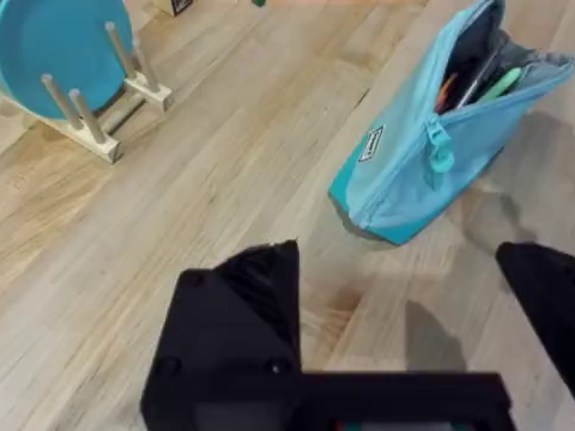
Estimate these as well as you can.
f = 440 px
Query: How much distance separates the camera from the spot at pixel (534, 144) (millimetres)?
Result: 405
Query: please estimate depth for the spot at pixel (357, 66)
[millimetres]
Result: 437
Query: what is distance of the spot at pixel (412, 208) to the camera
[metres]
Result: 0.325
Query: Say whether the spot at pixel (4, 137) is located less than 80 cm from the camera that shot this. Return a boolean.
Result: true
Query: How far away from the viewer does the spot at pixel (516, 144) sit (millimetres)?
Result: 404
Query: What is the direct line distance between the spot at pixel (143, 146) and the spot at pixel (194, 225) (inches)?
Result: 3.6
